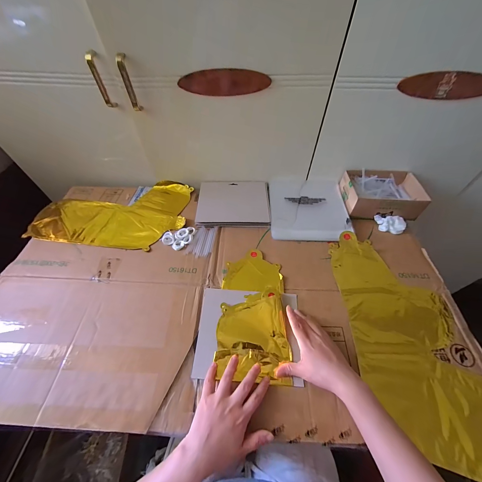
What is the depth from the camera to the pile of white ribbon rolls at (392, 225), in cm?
56.4
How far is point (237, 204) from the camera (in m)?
0.613
